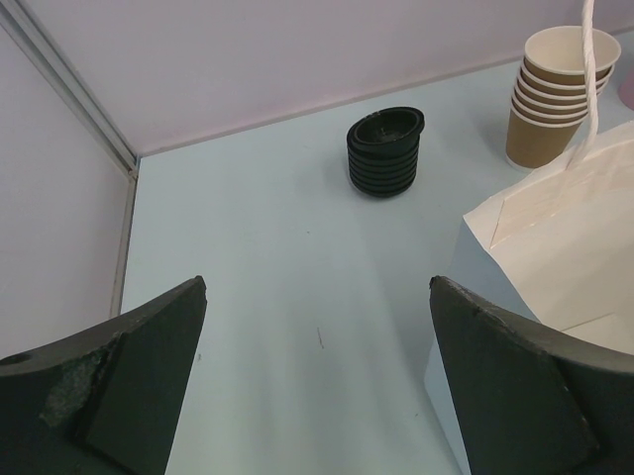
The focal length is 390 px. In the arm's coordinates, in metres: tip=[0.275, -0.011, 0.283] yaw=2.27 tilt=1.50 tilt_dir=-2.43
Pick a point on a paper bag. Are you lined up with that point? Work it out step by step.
Paper bag: at (545, 249)
Where the gripper would land if lowered straight down: (369, 423)
Offset right in the image ≈ 0.136 m
Offset up in the image ≈ 0.072 m
Image right, in the arm's axes = (cos(yaw), sin(yaw)) = (cos(2.27), sin(2.27)) = (-0.644, 0.765)
Image up, in the arm's axes = (-sin(yaw), cos(yaw)) = (-0.765, -0.644)
Move = offset right × image right + offset up × image up = 0.136 × (-0.644, 0.765) + 0.072 × (-0.765, -0.644) = (-0.143, 0.058) m
Goal = tip + move = (0.275, -0.011) + (-0.143, 0.058) = (0.132, 0.047) m
Distance to move = √((-0.143)² + 0.058²) = 0.154 m
Lined up (within 0.02 m)? 0.154 ≥ 0.02, so no
